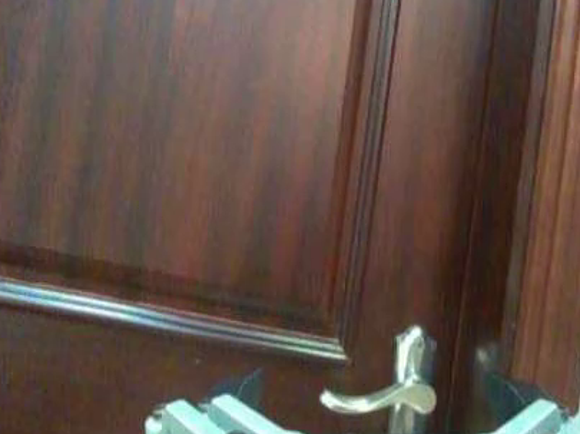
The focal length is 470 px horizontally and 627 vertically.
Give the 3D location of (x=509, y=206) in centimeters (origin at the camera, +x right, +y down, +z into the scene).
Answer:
(20.9, -0.8, 41.8)

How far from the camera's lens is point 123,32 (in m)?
0.49

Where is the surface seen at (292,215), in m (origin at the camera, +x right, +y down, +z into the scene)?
(0.005, -0.001, 0.496)

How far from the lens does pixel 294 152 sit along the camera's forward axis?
0.50 m

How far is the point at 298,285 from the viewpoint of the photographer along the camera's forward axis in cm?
49.7

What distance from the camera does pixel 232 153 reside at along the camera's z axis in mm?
495

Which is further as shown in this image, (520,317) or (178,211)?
(178,211)

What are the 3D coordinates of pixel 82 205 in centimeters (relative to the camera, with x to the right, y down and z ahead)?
(-20.4, -0.8, 49.3)

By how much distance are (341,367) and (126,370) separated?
0.22 meters

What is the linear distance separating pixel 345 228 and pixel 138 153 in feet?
0.72

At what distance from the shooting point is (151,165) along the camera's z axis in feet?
1.62

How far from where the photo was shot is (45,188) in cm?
49.2

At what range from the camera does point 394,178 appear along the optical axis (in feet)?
1.62

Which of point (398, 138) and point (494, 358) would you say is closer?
point (494, 358)

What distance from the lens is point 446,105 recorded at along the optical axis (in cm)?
49.5

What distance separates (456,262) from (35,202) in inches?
17.11

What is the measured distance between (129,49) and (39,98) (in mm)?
93

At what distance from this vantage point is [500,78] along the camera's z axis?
464 mm

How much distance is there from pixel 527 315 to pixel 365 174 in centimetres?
19.6

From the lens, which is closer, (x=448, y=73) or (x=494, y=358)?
(x=494, y=358)

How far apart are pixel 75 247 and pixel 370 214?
300 millimetres
